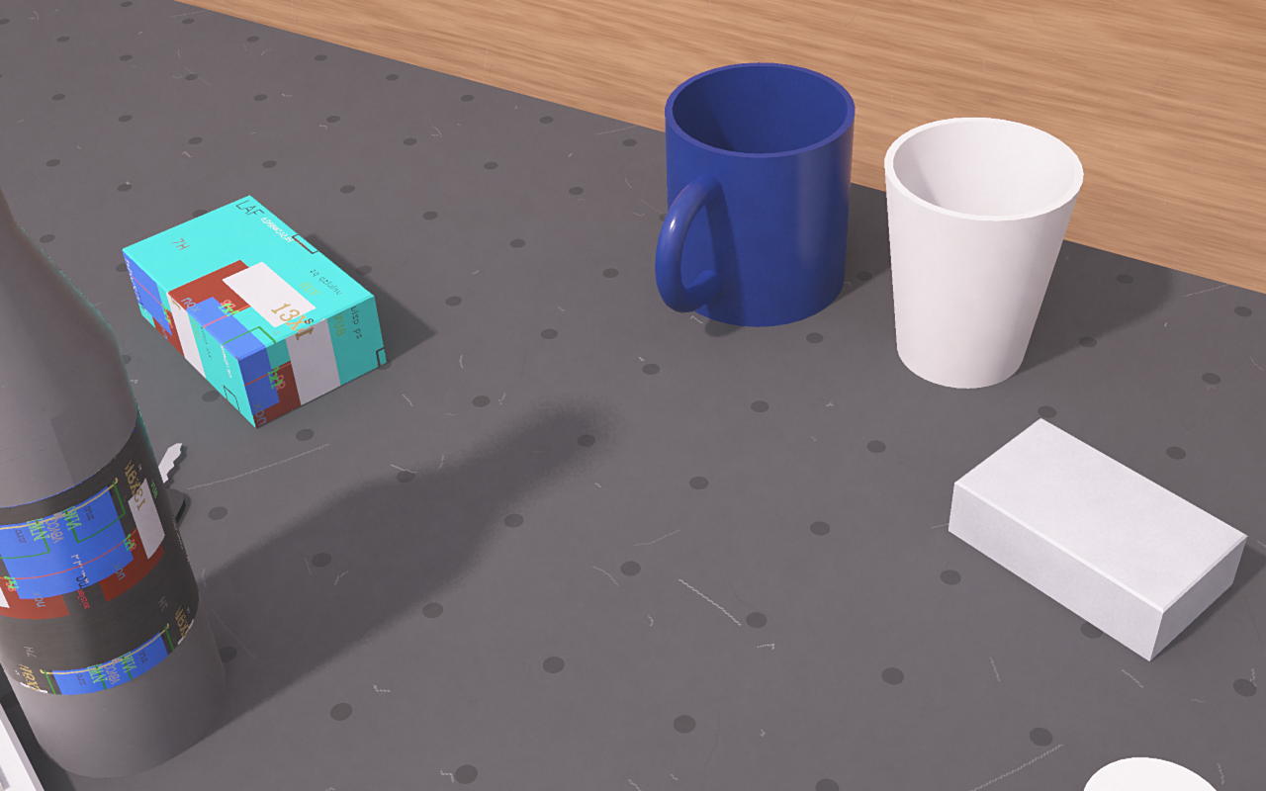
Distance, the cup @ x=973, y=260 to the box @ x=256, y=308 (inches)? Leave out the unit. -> 10.7
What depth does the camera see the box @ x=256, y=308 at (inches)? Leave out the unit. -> 23.1
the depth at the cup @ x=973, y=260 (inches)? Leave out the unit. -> 21.3
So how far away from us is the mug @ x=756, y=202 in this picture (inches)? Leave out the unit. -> 23.0
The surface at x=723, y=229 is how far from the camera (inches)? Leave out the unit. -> 23.5
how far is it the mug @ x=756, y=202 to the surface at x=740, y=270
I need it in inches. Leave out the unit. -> 1.3
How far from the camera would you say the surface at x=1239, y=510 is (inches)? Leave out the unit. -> 21.0
